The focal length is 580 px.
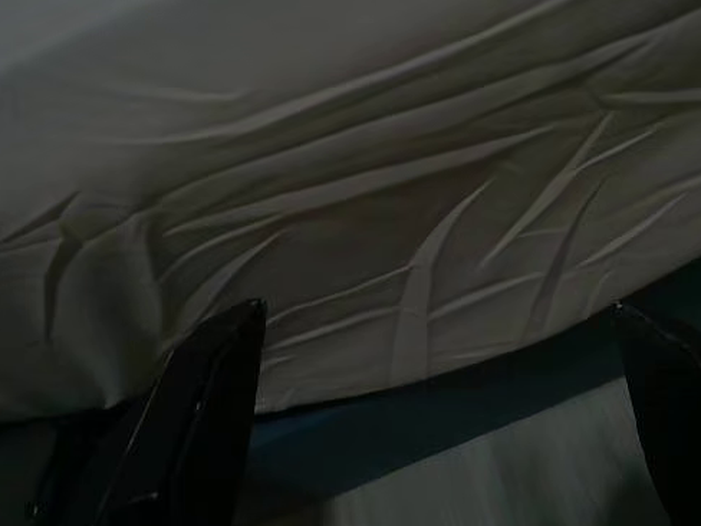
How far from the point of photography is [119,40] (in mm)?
161

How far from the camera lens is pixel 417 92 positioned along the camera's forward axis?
17.7 cm

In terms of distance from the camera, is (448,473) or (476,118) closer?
(476,118)

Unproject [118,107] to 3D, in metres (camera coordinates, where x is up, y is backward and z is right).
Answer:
(0.045, -0.172, -0.067)

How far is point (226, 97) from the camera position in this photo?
6.69 inches

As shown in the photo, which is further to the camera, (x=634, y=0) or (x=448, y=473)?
(x=448, y=473)

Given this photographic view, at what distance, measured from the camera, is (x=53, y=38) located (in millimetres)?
171

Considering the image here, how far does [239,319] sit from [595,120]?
0.16 metres

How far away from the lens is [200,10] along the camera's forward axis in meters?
0.16

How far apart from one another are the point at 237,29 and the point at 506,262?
15.9cm

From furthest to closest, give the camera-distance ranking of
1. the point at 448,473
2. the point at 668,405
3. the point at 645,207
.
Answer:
the point at 448,473 > the point at 645,207 > the point at 668,405

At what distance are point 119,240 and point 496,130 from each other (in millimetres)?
134

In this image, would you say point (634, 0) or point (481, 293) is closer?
point (634, 0)

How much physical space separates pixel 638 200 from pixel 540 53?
0.10 m

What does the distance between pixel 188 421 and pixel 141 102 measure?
0.400 ft

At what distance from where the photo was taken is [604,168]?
228 mm

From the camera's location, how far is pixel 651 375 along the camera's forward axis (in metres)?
0.09

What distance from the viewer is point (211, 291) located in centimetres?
23.5

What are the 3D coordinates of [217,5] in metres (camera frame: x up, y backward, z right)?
(0.071, -0.160, -0.036)

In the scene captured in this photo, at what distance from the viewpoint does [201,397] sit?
0.08m

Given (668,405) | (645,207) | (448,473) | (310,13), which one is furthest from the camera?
(448,473)

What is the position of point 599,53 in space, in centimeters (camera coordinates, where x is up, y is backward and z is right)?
(6.8, -18.0, 8.0)

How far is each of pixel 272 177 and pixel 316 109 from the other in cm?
3.0
